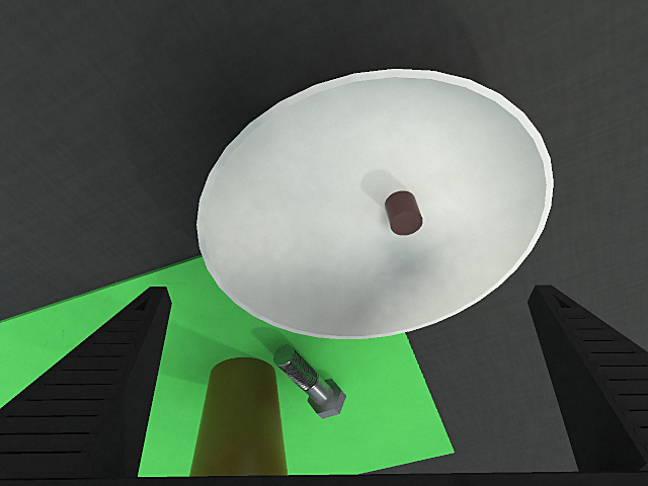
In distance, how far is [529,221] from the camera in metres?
0.226

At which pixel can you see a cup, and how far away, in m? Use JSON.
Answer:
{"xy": [240, 422], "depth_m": 0.294}

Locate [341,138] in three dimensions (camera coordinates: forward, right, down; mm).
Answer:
(212, 8, -47)

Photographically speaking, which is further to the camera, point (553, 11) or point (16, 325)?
point (16, 325)

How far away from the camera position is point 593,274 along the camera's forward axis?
306 mm

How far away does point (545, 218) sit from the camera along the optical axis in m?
0.220

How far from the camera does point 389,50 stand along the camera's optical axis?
0.192 meters

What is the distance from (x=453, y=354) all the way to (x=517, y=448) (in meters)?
0.221

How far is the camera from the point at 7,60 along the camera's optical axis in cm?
18.2

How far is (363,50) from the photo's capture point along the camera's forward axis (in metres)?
0.191

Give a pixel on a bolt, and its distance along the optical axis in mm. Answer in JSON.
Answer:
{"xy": [311, 383], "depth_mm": 330}

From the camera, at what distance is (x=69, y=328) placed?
0.966 ft

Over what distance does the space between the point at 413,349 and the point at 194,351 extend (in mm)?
157

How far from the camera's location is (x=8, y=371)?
0.320 metres

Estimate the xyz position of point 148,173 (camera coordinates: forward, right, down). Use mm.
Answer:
(223, -83, -33)

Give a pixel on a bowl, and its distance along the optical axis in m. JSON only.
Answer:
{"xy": [334, 185], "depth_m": 0.230}

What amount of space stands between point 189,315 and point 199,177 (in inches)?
4.17

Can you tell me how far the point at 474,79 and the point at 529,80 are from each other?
2.5 centimetres

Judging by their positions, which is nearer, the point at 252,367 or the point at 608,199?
the point at 608,199

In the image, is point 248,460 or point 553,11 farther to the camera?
point 248,460

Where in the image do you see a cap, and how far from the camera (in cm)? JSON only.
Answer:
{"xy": [403, 213], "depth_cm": 22.5}
